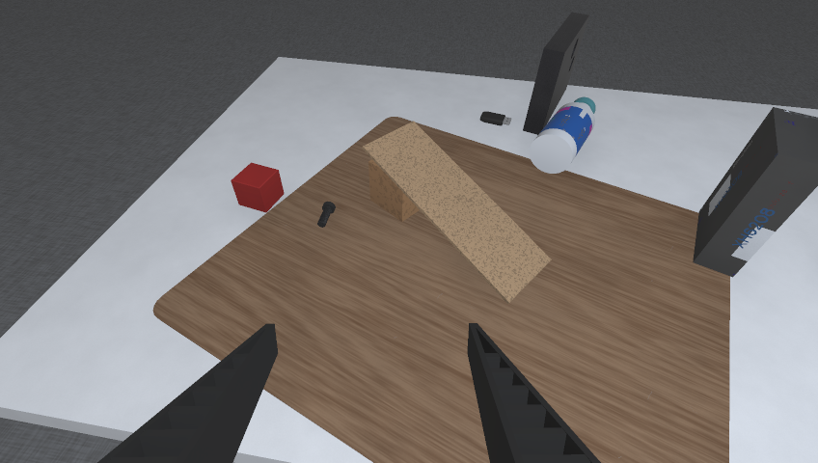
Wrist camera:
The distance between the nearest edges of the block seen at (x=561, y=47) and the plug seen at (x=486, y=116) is 0.7 inches.
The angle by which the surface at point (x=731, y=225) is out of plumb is 0 deg.
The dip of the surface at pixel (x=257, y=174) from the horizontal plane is 0 deg.
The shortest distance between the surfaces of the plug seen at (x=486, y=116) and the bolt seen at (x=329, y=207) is 9.9 inches.
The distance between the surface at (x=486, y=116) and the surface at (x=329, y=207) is 10.4 inches.
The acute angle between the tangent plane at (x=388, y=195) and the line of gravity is 0 deg.
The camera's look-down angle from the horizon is 45 deg.
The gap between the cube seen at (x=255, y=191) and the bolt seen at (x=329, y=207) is 2.0 inches.
